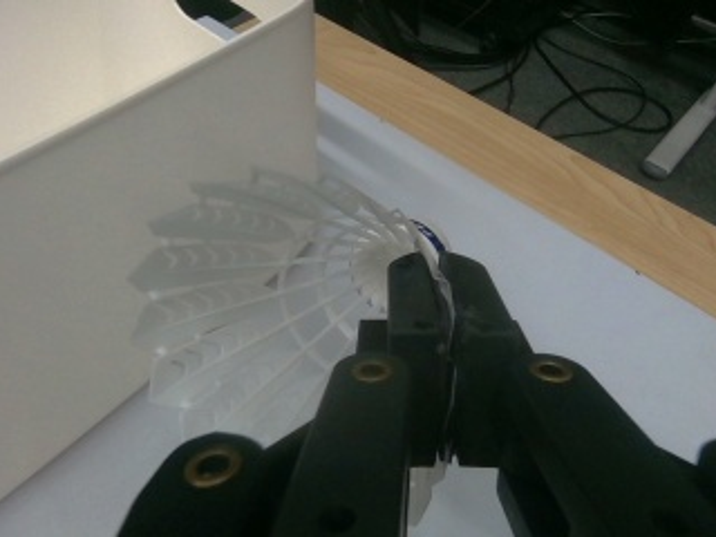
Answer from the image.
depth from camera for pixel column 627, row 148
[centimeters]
124.4 cm.
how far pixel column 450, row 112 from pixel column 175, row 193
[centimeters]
28.3 cm.
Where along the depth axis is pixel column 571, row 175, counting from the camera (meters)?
0.355 m.
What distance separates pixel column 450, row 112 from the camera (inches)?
15.5 in.
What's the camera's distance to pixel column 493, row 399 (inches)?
3.0 in.
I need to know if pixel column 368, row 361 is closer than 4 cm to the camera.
No.
